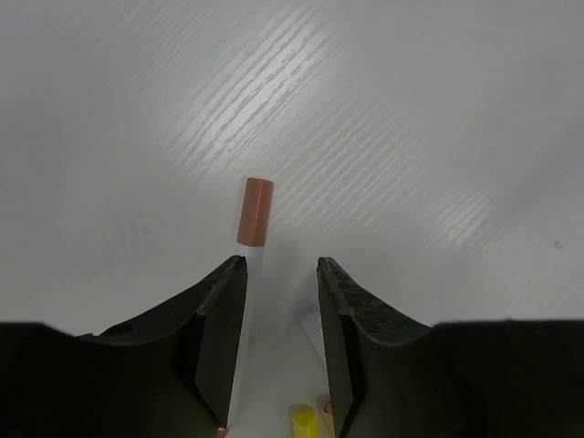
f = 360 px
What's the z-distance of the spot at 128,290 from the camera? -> 6.4in.
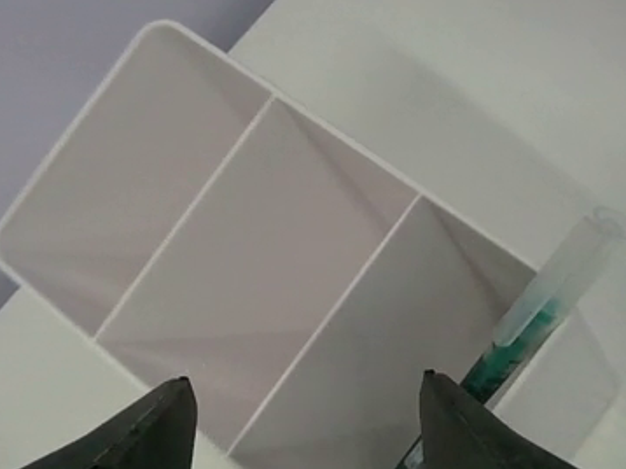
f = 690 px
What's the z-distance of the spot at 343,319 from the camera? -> 7.5in.
